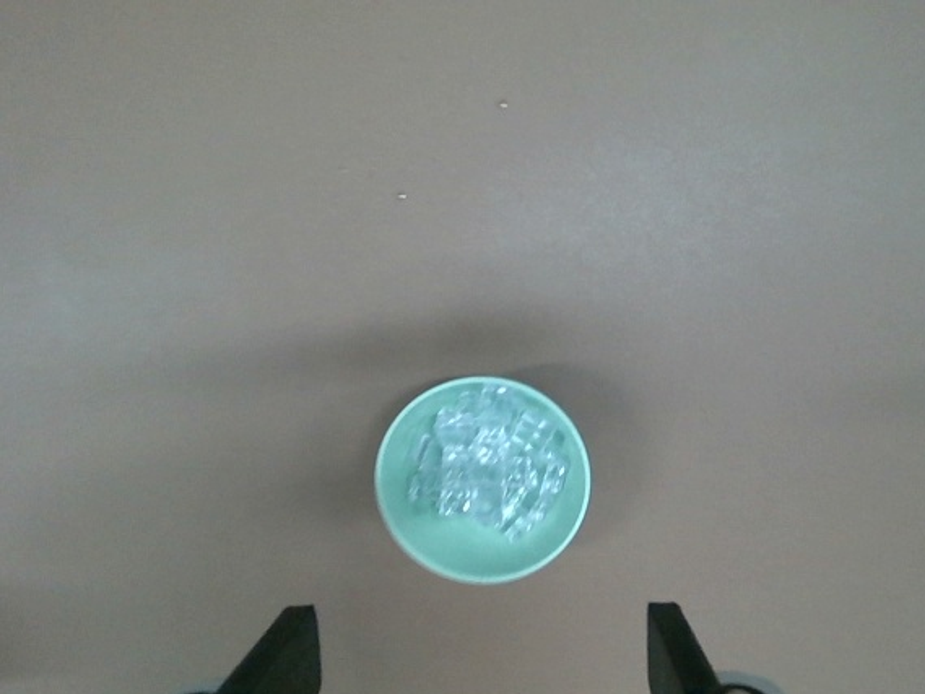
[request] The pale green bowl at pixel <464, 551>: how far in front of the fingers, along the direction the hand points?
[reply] ~10.1 inches
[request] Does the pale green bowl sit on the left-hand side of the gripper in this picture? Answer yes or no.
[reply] Yes
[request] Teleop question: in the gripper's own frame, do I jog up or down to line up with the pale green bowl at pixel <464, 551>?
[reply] Down
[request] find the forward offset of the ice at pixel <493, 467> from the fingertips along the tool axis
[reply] ~10.2 inches
